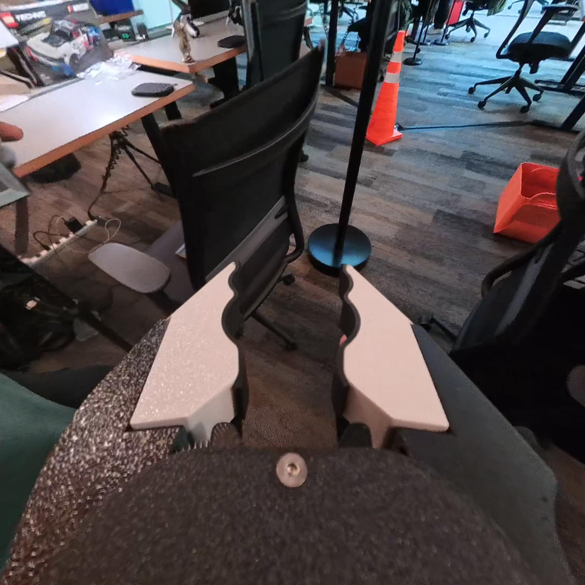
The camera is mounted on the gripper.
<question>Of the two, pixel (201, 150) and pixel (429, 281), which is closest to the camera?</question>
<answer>Pixel (201, 150) is closer.</answer>
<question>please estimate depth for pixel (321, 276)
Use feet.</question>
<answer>Roughly 4.9 ft.</answer>
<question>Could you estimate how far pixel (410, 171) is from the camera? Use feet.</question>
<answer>The camera is 6.7 ft from pixel (410, 171).</answer>
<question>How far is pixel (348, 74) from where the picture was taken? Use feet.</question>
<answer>9.7 ft, roughly.</answer>
